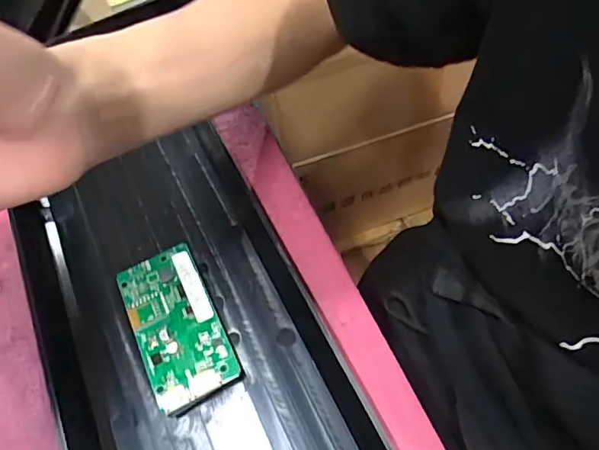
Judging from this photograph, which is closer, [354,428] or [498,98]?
[354,428]

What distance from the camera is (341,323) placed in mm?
297

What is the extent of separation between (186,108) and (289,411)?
170 millimetres

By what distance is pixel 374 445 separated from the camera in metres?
0.26

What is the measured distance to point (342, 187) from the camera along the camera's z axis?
2.511ft

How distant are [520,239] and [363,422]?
19.3 centimetres

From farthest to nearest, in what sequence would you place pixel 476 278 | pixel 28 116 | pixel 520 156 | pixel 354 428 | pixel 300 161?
pixel 300 161 → pixel 476 278 → pixel 520 156 → pixel 354 428 → pixel 28 116

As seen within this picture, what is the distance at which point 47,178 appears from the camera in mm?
210

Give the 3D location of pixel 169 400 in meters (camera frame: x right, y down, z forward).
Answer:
(-0.070, 0.094, 0.271)

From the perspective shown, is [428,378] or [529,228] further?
[428,378]

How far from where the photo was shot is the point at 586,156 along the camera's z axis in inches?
11.48

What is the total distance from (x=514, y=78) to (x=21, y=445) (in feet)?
1.19

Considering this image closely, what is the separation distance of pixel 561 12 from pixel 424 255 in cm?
27.8

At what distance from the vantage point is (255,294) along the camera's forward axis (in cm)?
30.5

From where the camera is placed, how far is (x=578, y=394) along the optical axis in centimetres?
36.8

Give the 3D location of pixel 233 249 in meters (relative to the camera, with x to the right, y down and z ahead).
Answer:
(-0.043, 0.016, 0.328)

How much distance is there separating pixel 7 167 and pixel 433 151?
0.67 m

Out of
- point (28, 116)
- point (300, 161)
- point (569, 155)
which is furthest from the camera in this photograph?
point (300, 161)

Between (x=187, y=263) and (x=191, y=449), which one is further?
(x=187, y=263)

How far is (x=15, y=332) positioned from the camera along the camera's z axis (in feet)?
1.05

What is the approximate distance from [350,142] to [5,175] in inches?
20.87

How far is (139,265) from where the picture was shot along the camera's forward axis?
0.32 meters

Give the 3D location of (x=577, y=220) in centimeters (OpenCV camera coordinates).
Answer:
(17.0, -0.3, 30.9)
